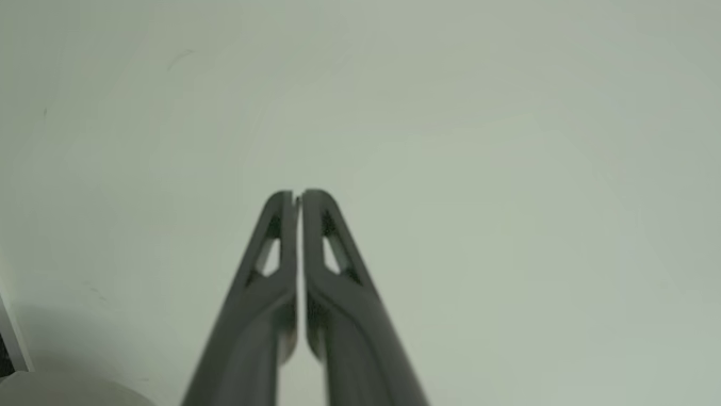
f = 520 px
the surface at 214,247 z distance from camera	70.9 cm.
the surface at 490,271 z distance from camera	77.7 cm.
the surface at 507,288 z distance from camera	79.8 cm.
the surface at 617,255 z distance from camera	78.1 cm.
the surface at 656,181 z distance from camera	71.7 cm.
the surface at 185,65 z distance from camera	56.2 cm.
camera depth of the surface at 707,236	77.0 cm.
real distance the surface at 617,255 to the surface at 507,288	15.4 cm.
